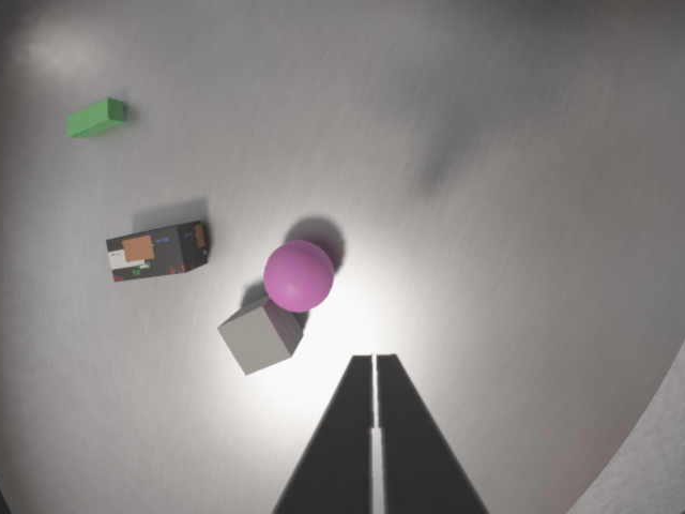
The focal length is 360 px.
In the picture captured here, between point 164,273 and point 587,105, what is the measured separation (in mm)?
307

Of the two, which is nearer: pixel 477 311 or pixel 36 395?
pixel 477 311

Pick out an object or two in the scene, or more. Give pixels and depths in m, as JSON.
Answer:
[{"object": "block", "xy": [261, 335], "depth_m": 0.211}, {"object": "ball", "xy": [299, 276], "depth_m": 0.195}, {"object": "box", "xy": [157, 252], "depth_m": 0.215}]

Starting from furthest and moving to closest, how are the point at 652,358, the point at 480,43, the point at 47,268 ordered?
the point at 47,268
the point at 652,358
the point at 480,43

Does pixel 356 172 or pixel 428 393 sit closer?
pixel 356 172

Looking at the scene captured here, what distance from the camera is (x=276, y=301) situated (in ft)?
0.674

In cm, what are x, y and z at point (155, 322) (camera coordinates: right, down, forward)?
(-15.1, 5.2, 26.2)

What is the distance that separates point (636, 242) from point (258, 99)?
0.950 ft

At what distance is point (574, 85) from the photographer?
0.626 feet

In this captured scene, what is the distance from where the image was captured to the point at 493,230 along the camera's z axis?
0.714ft

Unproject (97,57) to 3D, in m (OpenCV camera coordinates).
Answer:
(-0.213, -0.168, 0.227)

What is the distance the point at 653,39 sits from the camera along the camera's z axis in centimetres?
17.0

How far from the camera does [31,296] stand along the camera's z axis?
281 millimetres

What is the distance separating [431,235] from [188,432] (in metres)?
0.267

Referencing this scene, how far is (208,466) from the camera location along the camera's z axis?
0.940ft

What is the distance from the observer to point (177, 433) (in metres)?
0.283

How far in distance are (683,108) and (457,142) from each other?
206 millimetres

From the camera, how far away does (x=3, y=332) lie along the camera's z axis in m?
0.303
